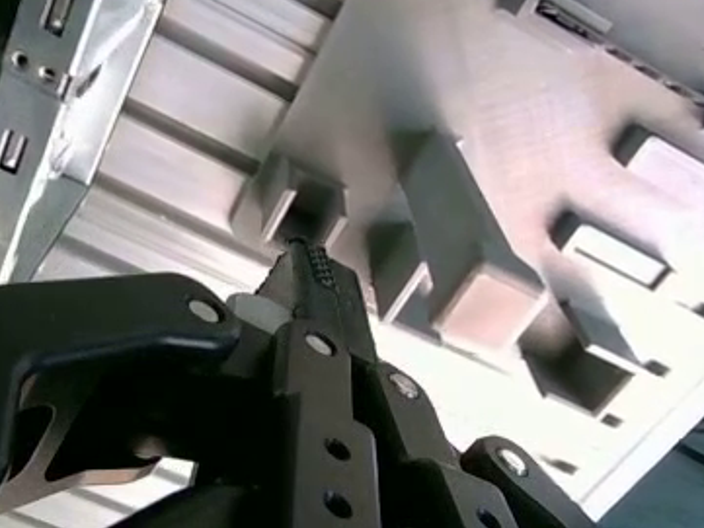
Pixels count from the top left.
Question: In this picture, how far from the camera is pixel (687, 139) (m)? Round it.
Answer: 0.38 meters

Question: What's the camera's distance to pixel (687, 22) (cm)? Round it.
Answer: 35 centimeters

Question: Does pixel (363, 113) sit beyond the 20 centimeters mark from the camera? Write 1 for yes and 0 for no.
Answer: 1

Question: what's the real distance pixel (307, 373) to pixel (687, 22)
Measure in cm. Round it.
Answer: 31 centimeters

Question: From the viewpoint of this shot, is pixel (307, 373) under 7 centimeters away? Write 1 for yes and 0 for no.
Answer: 0

